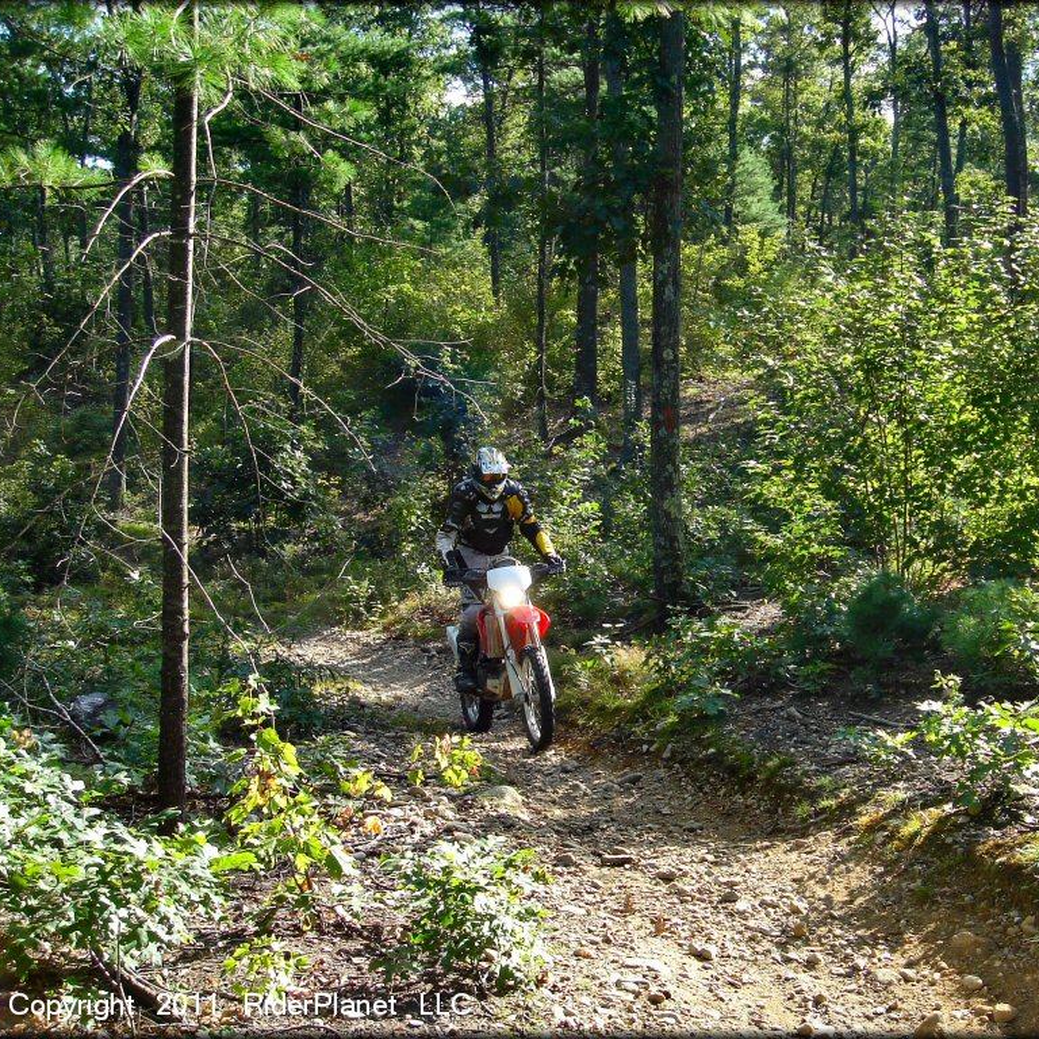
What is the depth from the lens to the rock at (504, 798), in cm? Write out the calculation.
Edge pixels: (478, 796), (524, 803)
Physical size across the view: about 31.0 cm
Size in pixels = sqrt((524 - 478)^2 + (803 - 796)^2) = 47 px
Focal length: about 1040 px
Depth = focal length * physical size / size in pixels = 1040 * 31.0 / 47 = 686.0 cm
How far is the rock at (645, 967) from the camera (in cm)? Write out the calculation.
Edge pixels: (624, 960), (667, 970)
Physical size across the view: about 20.2 cm
Size in pixels = sqrt((667 - 624)^2 + (970 - 960)^2) = 44 px
Depth = focal length * physical size / size in pixels = 1040 * 20.2 / 44 = 477.5 cm
